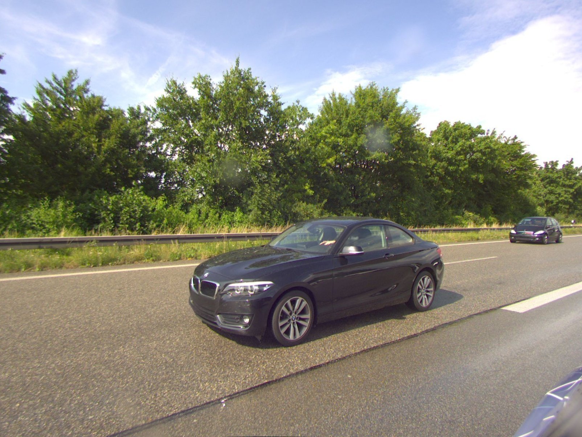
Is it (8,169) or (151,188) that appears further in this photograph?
(151,188)

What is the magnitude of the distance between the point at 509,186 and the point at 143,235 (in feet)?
115

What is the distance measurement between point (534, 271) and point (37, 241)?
1366 cm

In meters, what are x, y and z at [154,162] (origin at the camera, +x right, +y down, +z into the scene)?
(-7.11, -2.77, 18.30)

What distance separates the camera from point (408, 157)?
24341mm

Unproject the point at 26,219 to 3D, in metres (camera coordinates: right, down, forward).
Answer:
(-9.00, 0.03, 11.72)

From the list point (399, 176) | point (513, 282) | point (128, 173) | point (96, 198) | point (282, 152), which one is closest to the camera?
point (513, 282)

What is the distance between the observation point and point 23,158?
13.1 metres

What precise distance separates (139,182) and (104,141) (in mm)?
2854

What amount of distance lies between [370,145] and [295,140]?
17.2 ft

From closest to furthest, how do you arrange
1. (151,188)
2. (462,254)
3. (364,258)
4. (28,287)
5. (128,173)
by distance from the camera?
(364,258)
(28,287)
(462,254)
(128,173)
(151,188)

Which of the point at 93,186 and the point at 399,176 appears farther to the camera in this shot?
the point at 399,176

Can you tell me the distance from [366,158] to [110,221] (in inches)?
591

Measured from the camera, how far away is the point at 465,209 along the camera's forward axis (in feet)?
105

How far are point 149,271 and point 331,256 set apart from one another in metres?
5.85

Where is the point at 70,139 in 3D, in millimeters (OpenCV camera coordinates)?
(-9343, -3213, 14699)

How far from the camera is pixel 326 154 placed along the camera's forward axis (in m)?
21.0

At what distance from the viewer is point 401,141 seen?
2374 centimetres

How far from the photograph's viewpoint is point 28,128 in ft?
45.9

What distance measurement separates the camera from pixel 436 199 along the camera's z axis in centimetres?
2995

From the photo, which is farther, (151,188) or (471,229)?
(471,229)

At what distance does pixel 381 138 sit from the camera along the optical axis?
2208 centimetres

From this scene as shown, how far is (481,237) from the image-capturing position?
24804 mm
